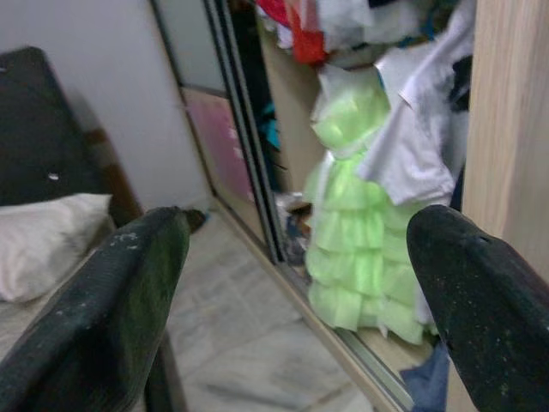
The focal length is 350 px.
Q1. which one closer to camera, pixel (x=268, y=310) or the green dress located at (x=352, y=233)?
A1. green dress located at (x=352, y=233)

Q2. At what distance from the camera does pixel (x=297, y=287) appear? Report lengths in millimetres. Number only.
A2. 1184

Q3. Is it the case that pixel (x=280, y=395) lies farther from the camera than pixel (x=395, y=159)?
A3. yep

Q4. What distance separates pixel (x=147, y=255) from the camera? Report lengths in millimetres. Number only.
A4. 70

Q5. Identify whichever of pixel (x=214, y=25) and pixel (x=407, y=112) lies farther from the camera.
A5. pixel (x=214, y=25)

